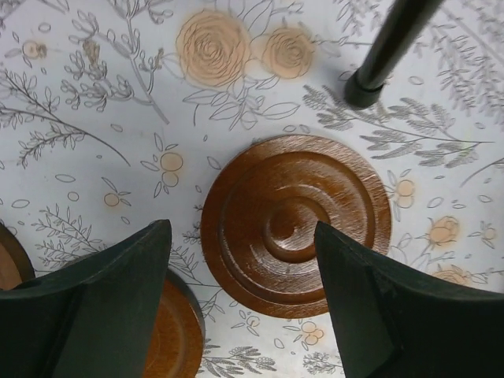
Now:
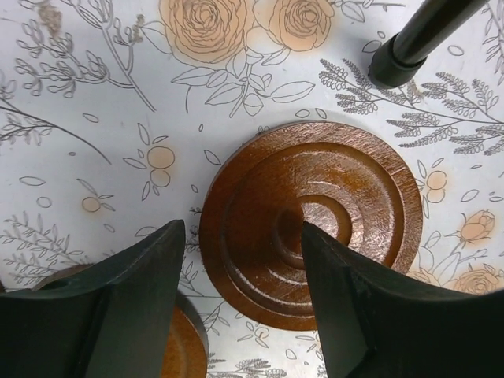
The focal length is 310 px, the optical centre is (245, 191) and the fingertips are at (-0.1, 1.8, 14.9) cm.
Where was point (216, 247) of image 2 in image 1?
[214, 240]
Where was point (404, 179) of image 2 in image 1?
[374, 185]
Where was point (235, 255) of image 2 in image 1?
[231, 247]
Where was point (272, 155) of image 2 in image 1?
[262, 161]
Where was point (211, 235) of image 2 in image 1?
[210, 230]
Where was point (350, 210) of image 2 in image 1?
[329, 211]
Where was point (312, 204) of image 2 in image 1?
[297, 204]
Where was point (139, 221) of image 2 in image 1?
[150, 215]
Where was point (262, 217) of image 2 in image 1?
[254, 215]
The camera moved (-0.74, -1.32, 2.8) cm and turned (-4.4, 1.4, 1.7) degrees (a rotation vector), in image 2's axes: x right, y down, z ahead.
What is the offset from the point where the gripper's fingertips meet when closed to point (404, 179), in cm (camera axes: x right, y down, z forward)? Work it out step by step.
In image 1: (374, 185)
Lens distortion: small
Corrected for the turn = (374, 185) rotated by (4.4, -1.4, -1.7) degrees = (365, 158)
Shift in x = 365 − 404 = -39 px
Pixels from centre = 365 − 245 = 120 px
Depth = (focal length × move right − pixels from centre × move ahead) / shift = (310 × (-0.74) − 120 × 2.8) / (-39) = (-229.4 − 336) / (-39) = -565.4 / (-39) = 14.5 cm
Right of the camera = (x − centre x) × depth / focal length = (404 − 245) × 14.5 / 310 = 7.4 cm
Down from the camera = (y − centre y) × depth / focal length = (179 − 191) × 14.5 / 310 = -0.6 cm
From the fingertips = (right, down, depth) − fingertips = (7.4, -0.6, 14.5) − (-0.1, 1.8, 14.9) = (7.5, -2.4, -0.4) cm
Between the fingers? no
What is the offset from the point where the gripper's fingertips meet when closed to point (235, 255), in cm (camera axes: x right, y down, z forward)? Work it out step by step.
In image 1: (231, 247)
Lens distortion: small
Corrected for the turn = (231, 247) rotated by (4.4, -1.4, -1.7) degrees = (225, 223)
Shift in y = 223 − 255 = -32 px
Pixels from centre = 223 − 191 = 32 px
Depth = (focal length × move down − pixels from centre × move ahead) / shift = (310 × (-1.32) − 32 × 2.8) / (-32) = (-409.2 − 89.6) / (-32) = -498.8 / (-32) = 15.6 cm
Right of the camera = (x − centre x) × depth / focal length = (235 − 245) × 15.6 / 310 = -0.5 cm
Down from the camera = (y − centre y) × depth / focal length = (255 − 191) × 15.6 / 310 = 3.2 cm
From the fingertips = (right, down, depth) − fingertips = (-0.5, 3.2, 15.6) − (-0.1, 1.8, 14.9) = (-0.4, 1.4, 0.7) cm
Between the fingers? maybe
